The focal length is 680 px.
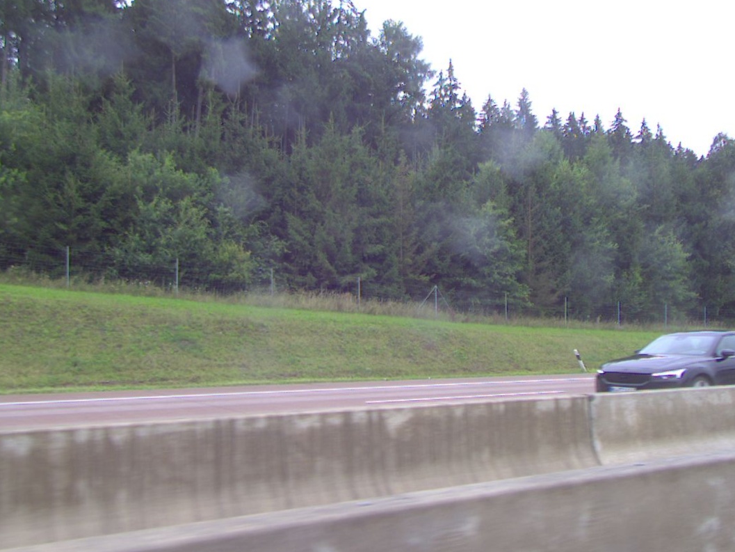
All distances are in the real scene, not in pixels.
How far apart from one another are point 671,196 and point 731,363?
168 feet

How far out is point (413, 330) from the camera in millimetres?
33215

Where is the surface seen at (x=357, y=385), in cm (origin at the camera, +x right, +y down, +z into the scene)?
(-30, 282, 1830)

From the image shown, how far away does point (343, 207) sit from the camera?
1591 inches

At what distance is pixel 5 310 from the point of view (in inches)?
965

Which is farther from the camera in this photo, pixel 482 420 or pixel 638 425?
pixel 638 425

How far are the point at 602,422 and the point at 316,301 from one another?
3069cm

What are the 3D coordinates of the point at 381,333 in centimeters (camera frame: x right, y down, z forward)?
(62, 256, 3175)

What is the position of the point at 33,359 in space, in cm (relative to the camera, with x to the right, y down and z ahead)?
(-1111, 265, 2212)

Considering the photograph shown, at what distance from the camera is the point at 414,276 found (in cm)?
4519

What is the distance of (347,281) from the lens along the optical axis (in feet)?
139

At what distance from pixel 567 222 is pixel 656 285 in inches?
364

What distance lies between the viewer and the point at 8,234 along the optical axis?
33.0 m

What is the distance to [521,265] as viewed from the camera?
47.8m

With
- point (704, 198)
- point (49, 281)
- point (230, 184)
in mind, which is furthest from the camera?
point (704, 198)

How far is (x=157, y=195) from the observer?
35.3 m

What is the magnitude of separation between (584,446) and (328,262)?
110 ft

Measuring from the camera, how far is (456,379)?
68.7 ft

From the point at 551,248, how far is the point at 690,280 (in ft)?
53.3

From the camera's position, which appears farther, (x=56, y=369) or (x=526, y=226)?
(x=526, y=226)

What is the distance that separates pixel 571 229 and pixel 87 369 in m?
38.6

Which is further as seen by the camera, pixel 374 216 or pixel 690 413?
pixel 374 216

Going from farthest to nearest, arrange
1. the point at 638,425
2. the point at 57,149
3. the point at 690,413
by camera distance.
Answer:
the point at 57,149 > the point at 690,413 > the point at 638,425
